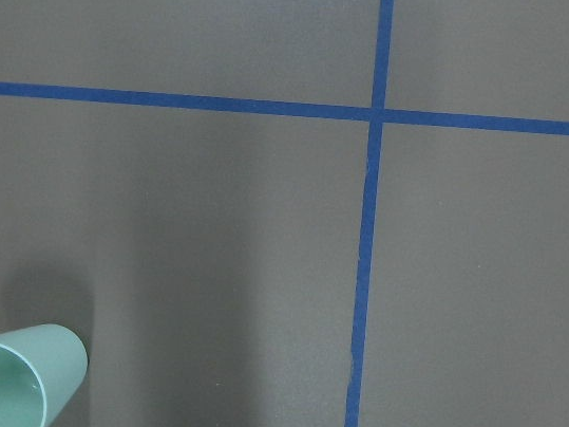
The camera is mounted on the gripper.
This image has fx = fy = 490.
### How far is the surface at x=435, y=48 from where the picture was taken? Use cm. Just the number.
36.1

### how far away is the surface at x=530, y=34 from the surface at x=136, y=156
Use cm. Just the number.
30.9

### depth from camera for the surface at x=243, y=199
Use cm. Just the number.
36.9

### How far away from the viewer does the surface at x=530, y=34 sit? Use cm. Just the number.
35.9

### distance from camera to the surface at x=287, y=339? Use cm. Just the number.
37.2

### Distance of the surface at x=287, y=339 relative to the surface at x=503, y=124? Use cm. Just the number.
22.9

